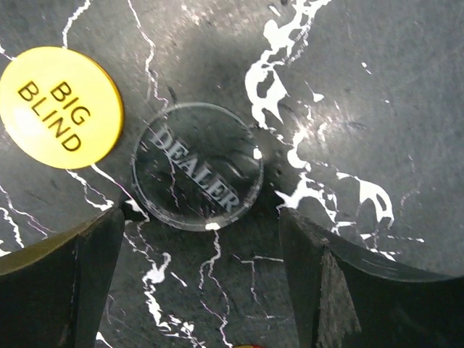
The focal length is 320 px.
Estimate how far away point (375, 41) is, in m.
0.126
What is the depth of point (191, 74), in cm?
13.0
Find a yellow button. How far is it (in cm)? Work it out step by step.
Location: (60, 106)
Edge pixels: (16, 58), (103, 155)
Span in the image = sqrt((103 - 16)^2 + (155 - 58)^2) = 130 px
Real span ≈ 5.0 cm
Depth = focal length * real span / span in the image = 320 * 5.0 / 130 = 12.3 cm
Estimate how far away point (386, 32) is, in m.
0.125
